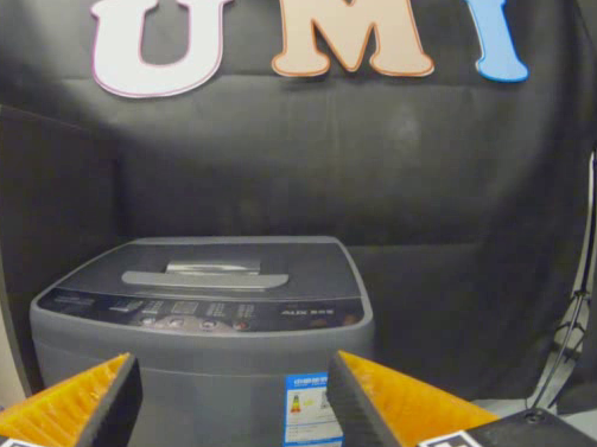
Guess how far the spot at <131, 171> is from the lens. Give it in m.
~0.647 m
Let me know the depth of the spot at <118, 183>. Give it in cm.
~64.3 cm
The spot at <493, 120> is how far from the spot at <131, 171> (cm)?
~72.8 cm
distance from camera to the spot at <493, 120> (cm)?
~71.5 cm
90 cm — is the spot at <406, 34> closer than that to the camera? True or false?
True
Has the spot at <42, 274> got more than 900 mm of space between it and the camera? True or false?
False
